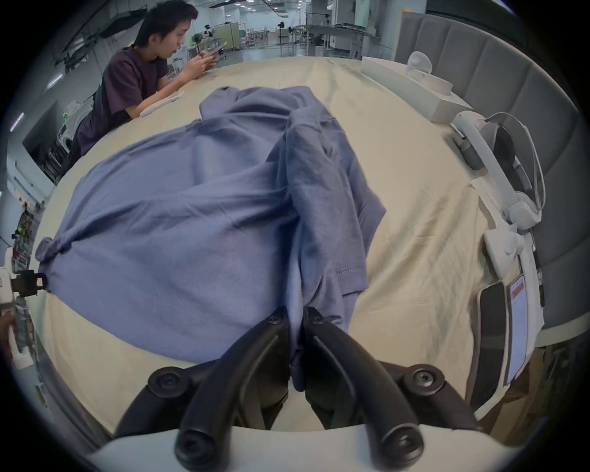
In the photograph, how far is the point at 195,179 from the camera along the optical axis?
0.537 feet

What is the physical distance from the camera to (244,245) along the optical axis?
0.13 m

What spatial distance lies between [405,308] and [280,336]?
10.0cm

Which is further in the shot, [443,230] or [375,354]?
[443,230]

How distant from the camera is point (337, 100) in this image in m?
0.24

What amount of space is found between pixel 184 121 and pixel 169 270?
11.26 inches

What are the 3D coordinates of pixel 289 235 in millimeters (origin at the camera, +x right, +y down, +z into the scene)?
(-4, -1, 132)

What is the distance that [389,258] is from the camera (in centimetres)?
12.9

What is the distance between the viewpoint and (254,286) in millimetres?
121

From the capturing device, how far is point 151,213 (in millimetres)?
139

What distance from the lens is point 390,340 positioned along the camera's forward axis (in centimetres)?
10.3

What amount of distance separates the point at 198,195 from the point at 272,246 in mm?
83

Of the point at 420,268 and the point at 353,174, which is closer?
the point at 420,268

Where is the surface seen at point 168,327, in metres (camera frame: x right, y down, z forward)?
(-0.103, 0.074, 0.106)

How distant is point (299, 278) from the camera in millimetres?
105

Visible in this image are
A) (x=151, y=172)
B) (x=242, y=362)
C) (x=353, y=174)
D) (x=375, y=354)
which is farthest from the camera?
(x=151, y=172)

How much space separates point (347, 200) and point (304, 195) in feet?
0.12

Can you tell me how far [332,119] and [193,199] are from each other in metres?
0.20

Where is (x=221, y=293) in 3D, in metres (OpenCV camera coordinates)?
(-0.054, 0.042, 0.117)

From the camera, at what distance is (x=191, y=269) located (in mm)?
119

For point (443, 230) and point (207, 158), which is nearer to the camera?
point (443, 230)

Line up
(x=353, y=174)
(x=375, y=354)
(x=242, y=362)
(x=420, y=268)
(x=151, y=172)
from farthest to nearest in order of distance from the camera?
(x=151, y=172) → (x=353, y=174) → (x=420, y=268) → (x=375, y=354) → (x=242, y=362)

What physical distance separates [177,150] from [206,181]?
0.357 feet
